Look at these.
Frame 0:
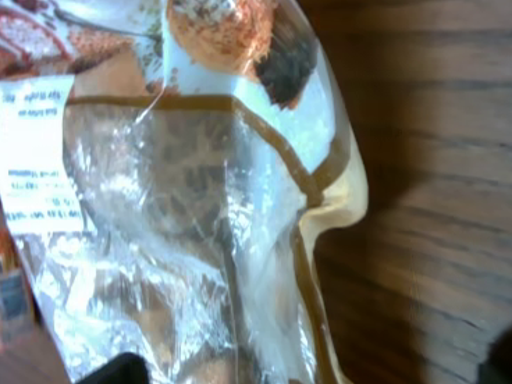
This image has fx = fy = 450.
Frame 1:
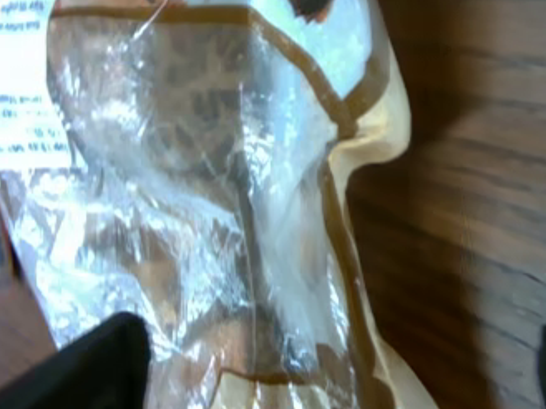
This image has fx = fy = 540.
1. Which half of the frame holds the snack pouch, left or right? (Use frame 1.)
Left
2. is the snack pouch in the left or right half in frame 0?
Left
